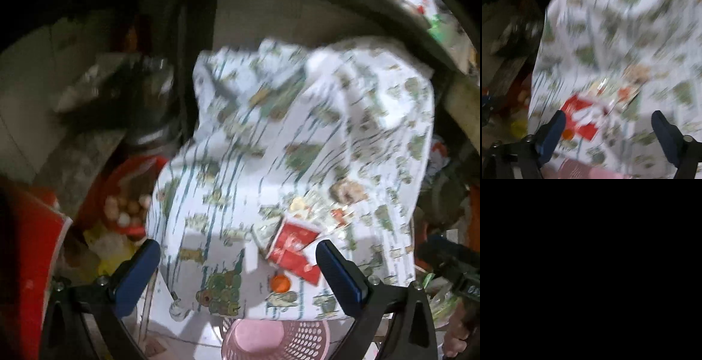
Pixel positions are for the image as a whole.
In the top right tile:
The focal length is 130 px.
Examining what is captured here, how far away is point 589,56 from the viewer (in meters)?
0.349

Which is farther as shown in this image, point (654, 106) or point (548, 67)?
point (548, 67)

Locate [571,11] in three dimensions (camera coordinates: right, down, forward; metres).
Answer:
(-0.050, -0.171, 0.248)

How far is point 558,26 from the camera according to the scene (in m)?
0.278

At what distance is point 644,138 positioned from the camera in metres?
0.265

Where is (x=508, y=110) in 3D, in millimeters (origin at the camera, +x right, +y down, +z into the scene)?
(-449, 123, 582)

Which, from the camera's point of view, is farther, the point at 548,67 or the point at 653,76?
the point at 548,67

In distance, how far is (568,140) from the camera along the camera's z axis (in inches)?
12.70

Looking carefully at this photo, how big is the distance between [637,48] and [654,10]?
128 millimetres

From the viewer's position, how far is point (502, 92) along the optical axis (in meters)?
0.550

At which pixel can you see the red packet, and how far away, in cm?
[581, 118], 30.2 cm

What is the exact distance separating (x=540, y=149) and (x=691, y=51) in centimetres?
43.2

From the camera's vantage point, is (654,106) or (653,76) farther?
(653,76)

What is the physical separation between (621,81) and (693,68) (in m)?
0.231

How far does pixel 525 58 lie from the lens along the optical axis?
64.1cm

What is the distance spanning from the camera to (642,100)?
321mm

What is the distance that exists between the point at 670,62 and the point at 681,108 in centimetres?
14.7

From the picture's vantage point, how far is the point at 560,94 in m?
0.419
